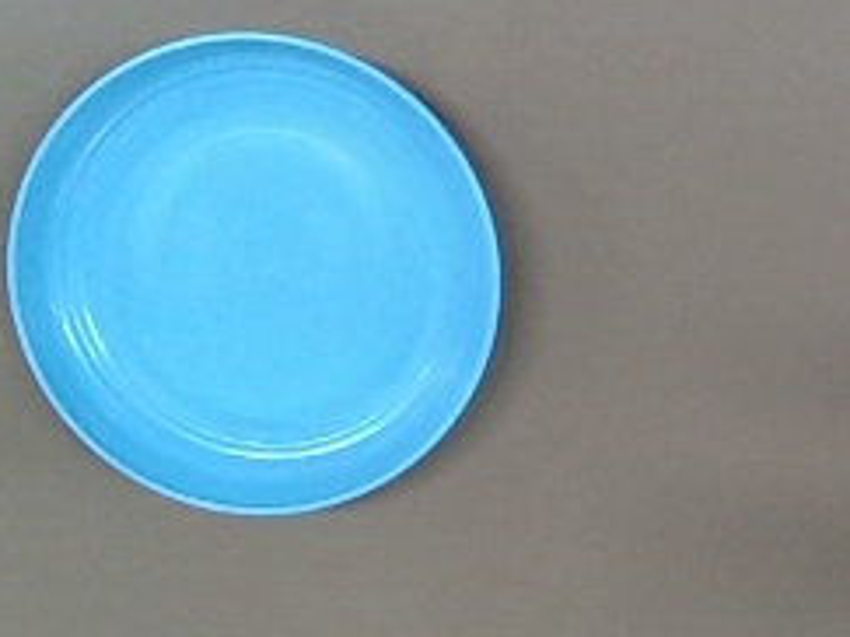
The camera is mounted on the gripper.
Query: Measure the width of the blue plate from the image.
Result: 19.8 centimetres
